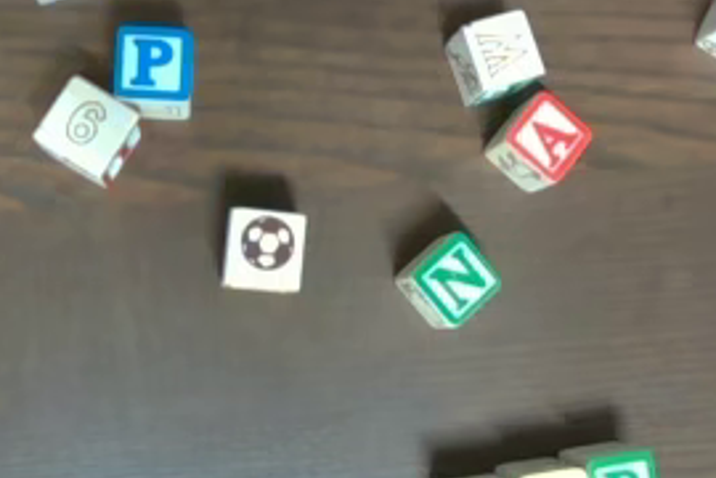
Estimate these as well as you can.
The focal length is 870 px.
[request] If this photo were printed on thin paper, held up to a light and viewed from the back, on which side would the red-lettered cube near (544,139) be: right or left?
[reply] Left
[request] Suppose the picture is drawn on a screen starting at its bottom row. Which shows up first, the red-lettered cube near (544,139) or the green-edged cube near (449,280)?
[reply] The green-edged cube
